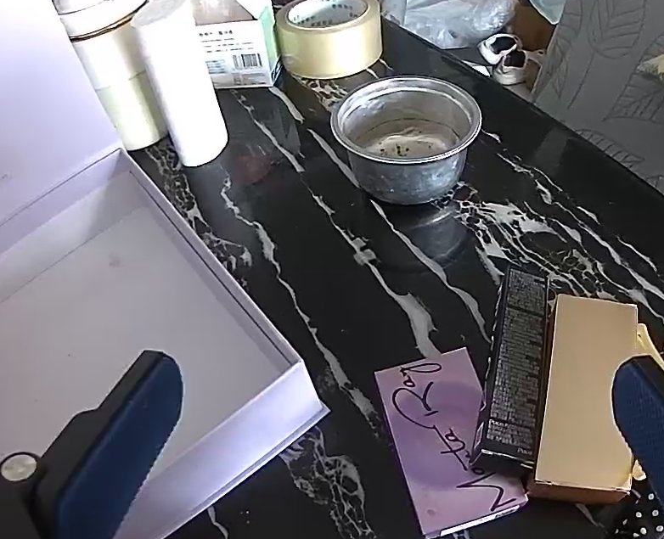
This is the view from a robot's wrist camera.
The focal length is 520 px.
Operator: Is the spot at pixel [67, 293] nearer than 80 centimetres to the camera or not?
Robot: Yes
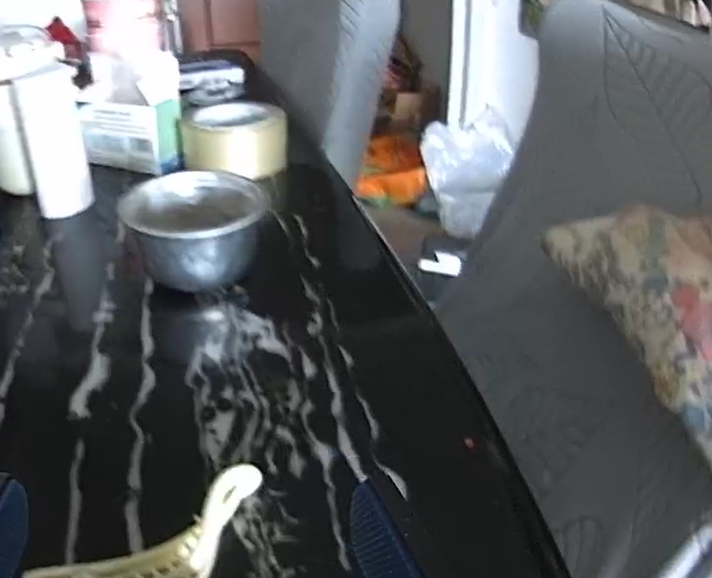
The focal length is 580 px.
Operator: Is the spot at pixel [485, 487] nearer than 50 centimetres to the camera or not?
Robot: Yes
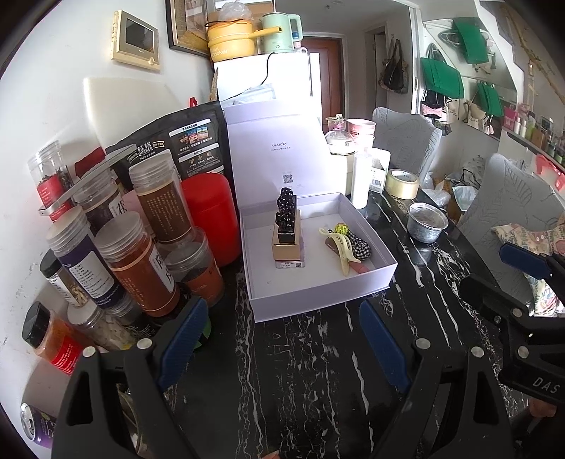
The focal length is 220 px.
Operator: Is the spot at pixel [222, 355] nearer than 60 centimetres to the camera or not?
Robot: Yes
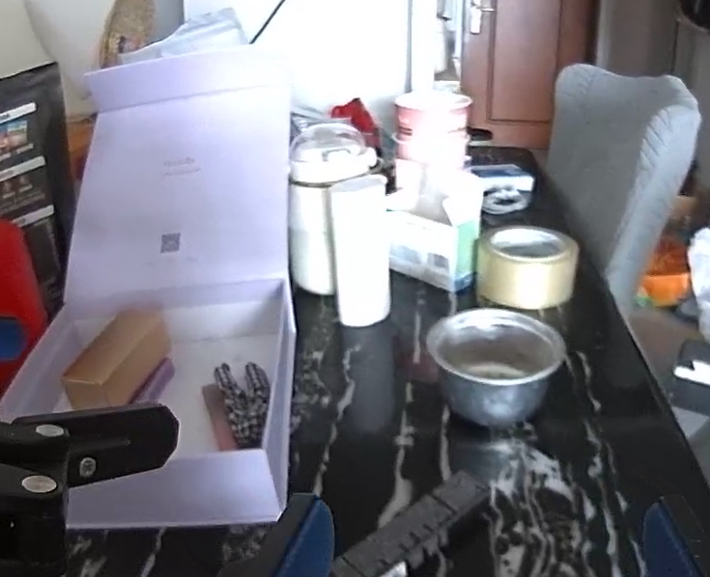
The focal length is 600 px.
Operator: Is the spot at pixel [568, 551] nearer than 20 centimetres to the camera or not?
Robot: No
